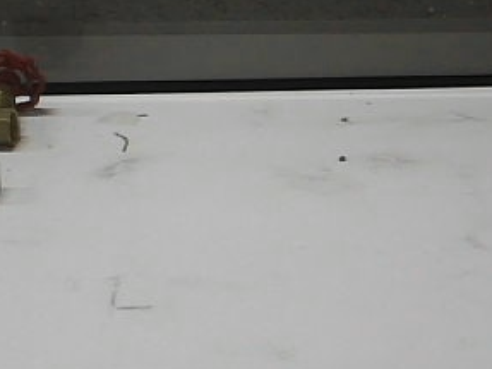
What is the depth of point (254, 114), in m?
0.627
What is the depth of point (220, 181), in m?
0.529
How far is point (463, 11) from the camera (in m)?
0.624
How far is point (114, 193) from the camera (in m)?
0.513
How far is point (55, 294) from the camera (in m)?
0.415
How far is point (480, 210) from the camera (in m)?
0.486
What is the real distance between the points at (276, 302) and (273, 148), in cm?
18.0
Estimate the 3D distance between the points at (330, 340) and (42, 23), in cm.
37.1
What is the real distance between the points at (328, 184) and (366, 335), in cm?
15.2
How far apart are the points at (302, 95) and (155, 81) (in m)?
0.117
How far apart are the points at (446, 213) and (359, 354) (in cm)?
13.8
